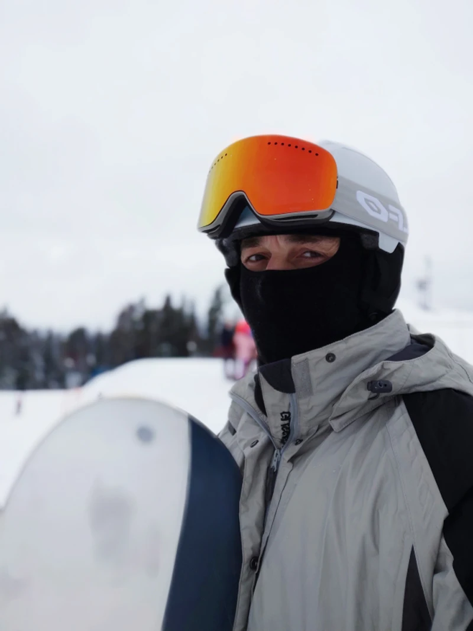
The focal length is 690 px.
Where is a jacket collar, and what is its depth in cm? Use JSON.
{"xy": [329, 378], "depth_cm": 78.3}
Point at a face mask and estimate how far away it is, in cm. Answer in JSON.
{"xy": [305, 304], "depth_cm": 86.9}
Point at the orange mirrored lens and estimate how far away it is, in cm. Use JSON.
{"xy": [271, 177], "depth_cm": 90.6}
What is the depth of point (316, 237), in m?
0.88
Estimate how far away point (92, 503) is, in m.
0.71
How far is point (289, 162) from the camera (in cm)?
90.3
